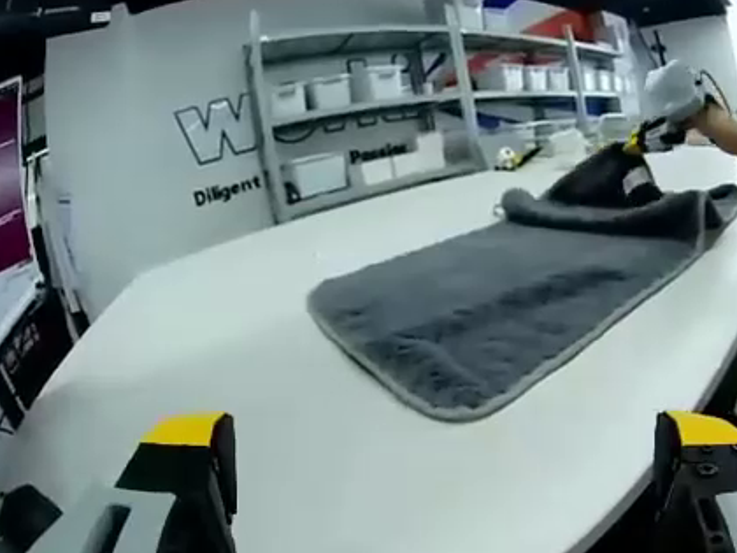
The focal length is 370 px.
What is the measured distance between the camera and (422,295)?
0.362 m

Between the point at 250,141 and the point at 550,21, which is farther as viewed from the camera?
the point at 550,21

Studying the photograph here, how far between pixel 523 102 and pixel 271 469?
422.1cm

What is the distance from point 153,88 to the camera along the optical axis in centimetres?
220.7

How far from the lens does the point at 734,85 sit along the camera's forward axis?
2.930 m

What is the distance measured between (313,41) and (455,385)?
104.43 inches

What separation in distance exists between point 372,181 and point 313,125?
782mm

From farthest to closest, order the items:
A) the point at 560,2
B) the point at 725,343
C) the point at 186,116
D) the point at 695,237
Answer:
the point at 560,2 → the point at 186,116 → the point at 695,237 → the point at 725,343

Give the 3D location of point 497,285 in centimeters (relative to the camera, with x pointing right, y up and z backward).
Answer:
(12.3, -0.9, -34.2)

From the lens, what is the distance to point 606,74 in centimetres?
313.4

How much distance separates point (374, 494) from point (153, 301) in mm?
645

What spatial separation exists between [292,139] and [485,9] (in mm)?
2015

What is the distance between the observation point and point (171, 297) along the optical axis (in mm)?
641

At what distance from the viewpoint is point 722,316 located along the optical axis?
0.595ft

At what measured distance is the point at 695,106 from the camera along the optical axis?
11.40 inches

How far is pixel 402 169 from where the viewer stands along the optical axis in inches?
102.42

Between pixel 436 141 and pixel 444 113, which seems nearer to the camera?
pixel 436 141

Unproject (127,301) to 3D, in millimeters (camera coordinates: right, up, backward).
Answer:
(-551, -62, -712)

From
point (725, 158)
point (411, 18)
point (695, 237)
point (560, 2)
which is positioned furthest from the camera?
point (560, 2)

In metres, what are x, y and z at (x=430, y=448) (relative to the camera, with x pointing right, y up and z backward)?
(0.030, -0.092, -0.182)

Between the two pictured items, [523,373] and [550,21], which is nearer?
[523,373]

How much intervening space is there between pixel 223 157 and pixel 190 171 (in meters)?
0.280

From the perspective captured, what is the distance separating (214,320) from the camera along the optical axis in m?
0.461
